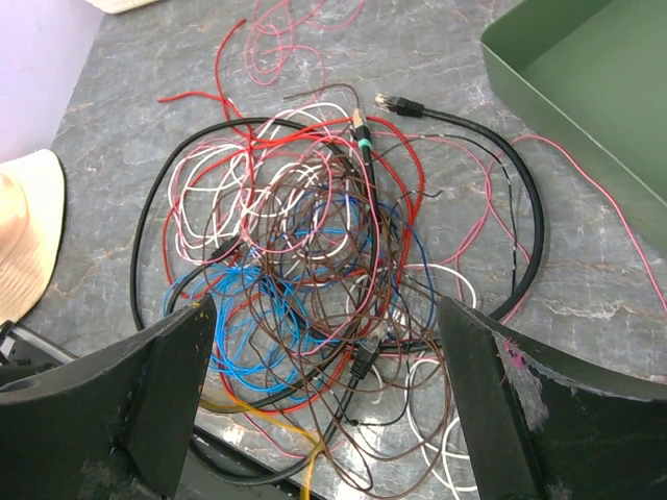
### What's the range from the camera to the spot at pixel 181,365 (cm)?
11.6 centimeters.

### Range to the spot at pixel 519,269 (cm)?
27.9 centimeters.

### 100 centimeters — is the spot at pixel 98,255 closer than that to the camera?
Yes.

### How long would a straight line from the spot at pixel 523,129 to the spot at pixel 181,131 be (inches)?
14.8 inches.

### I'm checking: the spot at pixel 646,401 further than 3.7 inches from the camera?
No.

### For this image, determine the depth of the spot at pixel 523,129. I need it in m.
0.303 meters.

